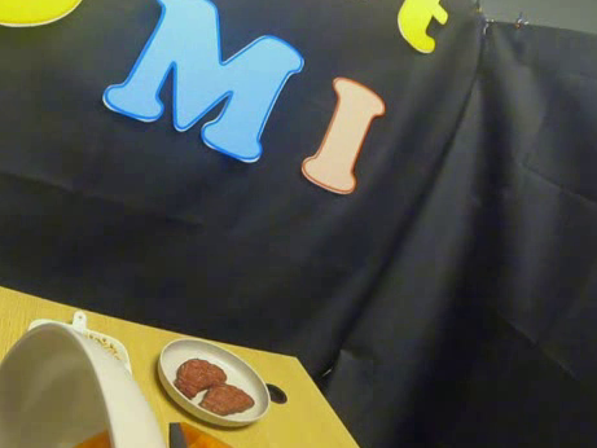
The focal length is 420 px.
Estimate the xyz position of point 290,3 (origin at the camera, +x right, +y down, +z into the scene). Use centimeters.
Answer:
(2.7, -54.5, 81.2)

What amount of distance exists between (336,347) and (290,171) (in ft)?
1.973

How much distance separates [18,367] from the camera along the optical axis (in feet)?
0.544

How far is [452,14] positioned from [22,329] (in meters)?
1.481

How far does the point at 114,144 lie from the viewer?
2.240 ft

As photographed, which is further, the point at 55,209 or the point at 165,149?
the point at 165,149

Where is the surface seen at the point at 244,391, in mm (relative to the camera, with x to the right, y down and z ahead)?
(-73, 302, 621)

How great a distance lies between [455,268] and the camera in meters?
1.060

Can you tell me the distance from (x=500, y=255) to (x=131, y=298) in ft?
2.910

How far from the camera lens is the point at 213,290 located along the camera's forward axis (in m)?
0.915

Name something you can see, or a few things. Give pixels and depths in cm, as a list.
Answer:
- plate (55,414): 16.3 cm

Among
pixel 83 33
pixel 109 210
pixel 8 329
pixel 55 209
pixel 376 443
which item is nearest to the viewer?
pixel 8 329

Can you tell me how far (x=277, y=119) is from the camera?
0.878m

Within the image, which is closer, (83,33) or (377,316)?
(83,33)

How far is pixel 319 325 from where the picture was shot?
3.771 ft

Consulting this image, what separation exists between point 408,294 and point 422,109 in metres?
0.581

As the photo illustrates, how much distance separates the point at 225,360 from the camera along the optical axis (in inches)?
26.26

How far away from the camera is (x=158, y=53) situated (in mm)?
679
